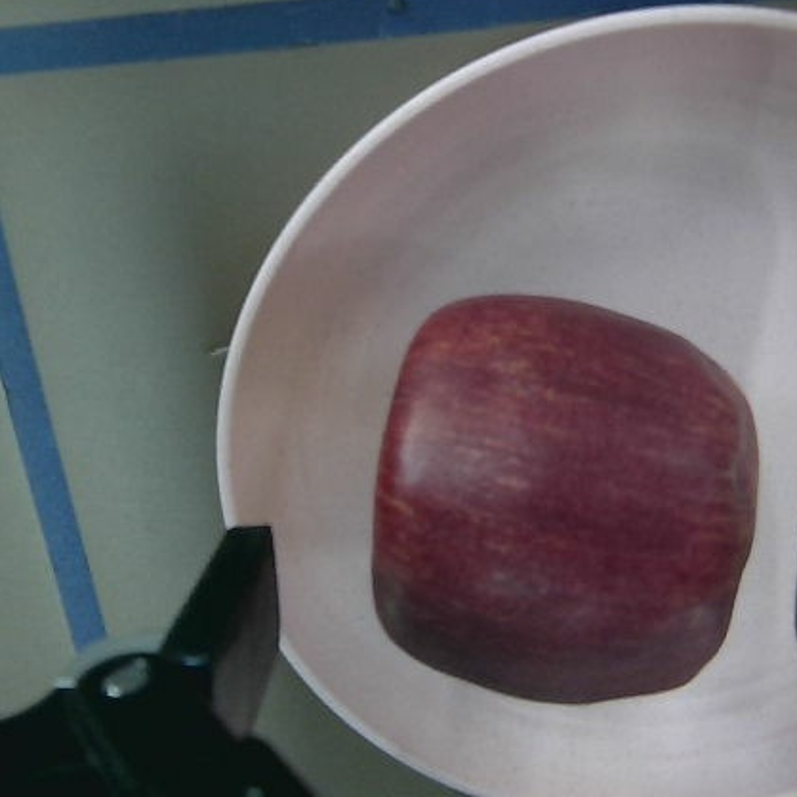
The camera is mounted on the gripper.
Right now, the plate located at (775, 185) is 96 millimetres from the gripper tips.
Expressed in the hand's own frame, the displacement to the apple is 4 millimetres right, 18 millimetres up and 11 millimetres back.
